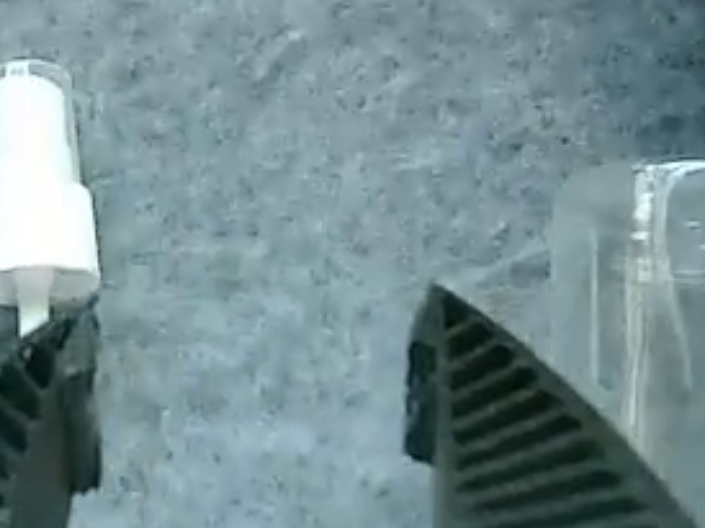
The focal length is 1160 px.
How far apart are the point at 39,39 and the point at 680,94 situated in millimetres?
117

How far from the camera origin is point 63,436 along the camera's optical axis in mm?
119

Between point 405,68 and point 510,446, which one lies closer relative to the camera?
point 510,446

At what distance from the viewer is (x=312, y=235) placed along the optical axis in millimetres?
208

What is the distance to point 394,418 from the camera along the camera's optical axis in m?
0.20

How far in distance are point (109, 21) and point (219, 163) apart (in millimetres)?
37

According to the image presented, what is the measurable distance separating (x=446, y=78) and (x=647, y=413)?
0.07 meters

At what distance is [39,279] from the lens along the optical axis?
0.19 m

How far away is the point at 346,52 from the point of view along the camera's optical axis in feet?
0.71

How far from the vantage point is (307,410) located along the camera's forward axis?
0.658ft

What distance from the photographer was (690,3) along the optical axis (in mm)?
217

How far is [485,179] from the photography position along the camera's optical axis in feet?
0.69

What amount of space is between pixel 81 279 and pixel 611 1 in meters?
0.11

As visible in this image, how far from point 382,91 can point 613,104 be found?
0.131ft

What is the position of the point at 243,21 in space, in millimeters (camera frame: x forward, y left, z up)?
(217, 20, 46)

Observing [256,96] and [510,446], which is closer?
[510,446]

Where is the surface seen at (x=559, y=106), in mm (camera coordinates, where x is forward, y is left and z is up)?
(213, -36, 28)

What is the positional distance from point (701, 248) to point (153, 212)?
9.3cm

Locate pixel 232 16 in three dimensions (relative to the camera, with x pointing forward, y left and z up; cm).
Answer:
(21.7, 2.2, 4.7)

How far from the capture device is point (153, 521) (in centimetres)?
19.7

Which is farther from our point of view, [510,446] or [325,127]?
[325,127]
